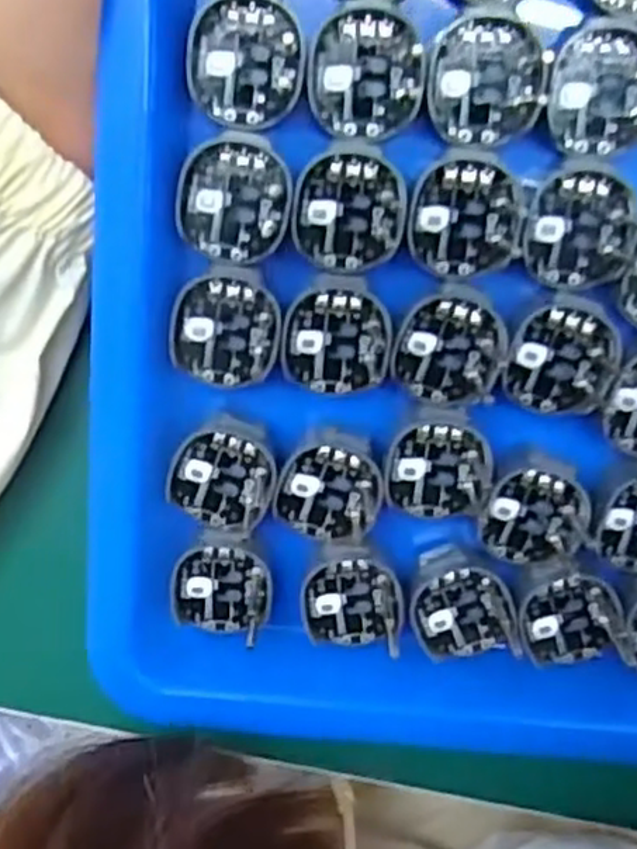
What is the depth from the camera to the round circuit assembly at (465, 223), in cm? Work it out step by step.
Edges: (463, 151), (463, 280)
Real size across the line of sight ~ 2.9 cm
Apparent size = 280 - 151 = 129 px
Focal length ~ 900 px
Depth = focal length * real size / apparent size = 900 * 2.9 / 129 = 20.2 cm
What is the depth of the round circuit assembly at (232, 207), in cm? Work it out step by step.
Edges: (232, 134), (233, 263)
Real size across the line of sight ~ 3.0 cm
Apparent size = sqrt((233 - 232)**2 + (263 - 134)**2) = 129 px
Depth = focal length * real size / apparent size = 900 * 3.0 / 129 = 20.9 cm
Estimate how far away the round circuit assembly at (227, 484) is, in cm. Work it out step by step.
Edges: (228, 419), (227, 533)
Real size across the line of sight ~ 2.8 cm
Apparent size = sqrt((228 - 227)**2 + (533 - 419)**2) = 114 px
Depth = focal length * real size / apparent size = 900 * 2.8 / 114 = 22.1 cm
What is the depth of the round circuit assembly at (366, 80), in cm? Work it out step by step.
Edges: (372, 2), (372, 141)
Real size across the line of sight ~ 3.0 cm
Apparent size = 141 - 2 = 139 px
Depth = focal length * real size / apparent size = 900 * 3.0 / 139 = 19.4 cm
